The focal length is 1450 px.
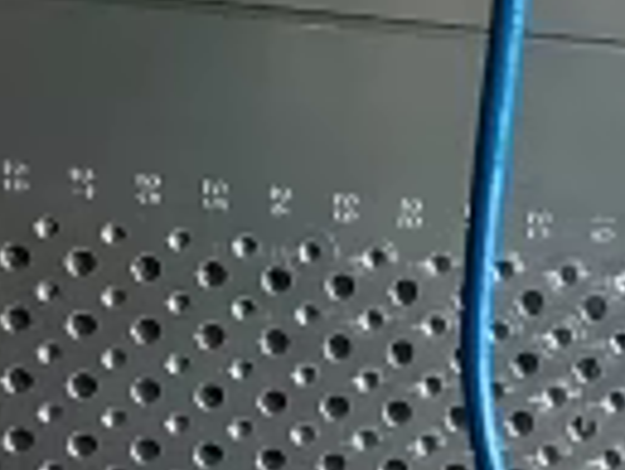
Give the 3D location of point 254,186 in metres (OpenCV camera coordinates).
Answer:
(-0.018, -0.015, 0.467)

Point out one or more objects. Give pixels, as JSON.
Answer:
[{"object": "blue cable", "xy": [482, 273]}]

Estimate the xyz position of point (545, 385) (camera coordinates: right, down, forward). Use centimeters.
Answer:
(7.4, 4.8, 46.5)

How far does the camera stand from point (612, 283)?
0.457 metres

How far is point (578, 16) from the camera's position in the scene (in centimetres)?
44.4

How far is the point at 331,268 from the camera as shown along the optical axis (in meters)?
0.468

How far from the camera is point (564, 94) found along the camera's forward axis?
44.8 centimetres

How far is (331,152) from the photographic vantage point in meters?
0.462

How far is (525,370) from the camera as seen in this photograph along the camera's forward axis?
46.8 centimetres

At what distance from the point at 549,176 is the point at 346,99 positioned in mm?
67

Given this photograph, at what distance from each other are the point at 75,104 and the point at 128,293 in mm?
60

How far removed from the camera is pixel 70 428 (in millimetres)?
489

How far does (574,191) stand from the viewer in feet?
1.487

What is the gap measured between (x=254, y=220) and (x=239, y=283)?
2.1cm

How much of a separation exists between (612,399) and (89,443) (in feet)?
0.565
